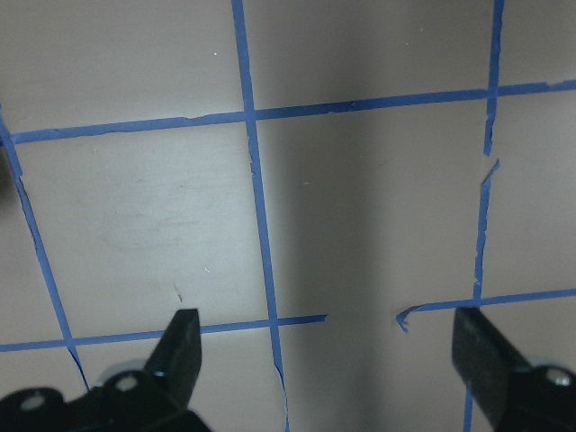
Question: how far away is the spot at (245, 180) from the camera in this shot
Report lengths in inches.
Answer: 16.9

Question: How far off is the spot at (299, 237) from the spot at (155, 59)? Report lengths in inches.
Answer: 8.8

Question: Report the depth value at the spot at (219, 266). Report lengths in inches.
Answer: 18.1

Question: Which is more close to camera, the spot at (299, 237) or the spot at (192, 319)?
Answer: spot at (192, 319)

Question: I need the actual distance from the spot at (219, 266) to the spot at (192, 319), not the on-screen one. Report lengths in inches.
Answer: 13.0

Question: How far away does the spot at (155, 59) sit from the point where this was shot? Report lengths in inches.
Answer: 15.2

